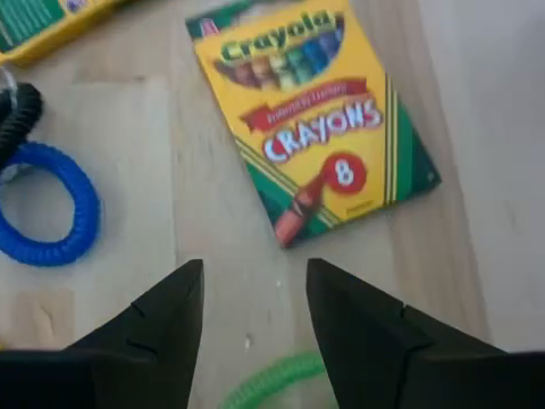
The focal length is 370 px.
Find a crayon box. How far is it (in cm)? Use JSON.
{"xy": [338, 163], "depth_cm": 14.7}
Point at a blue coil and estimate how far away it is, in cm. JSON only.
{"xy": [35, 253], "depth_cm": 14.7}
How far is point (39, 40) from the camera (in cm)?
16.0
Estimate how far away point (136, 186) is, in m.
0.159
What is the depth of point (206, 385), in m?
0.145
